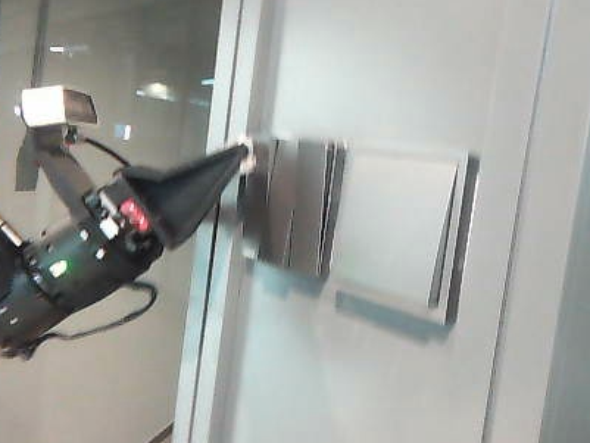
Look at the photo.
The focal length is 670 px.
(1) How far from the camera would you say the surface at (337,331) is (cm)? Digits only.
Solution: 40.9
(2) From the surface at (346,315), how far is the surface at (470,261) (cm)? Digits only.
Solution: 10.1
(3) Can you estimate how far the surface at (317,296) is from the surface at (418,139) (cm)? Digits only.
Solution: 12.3
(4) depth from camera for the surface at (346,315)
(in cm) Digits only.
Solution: 40.3
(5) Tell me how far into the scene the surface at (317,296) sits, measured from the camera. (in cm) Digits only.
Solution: 42.4
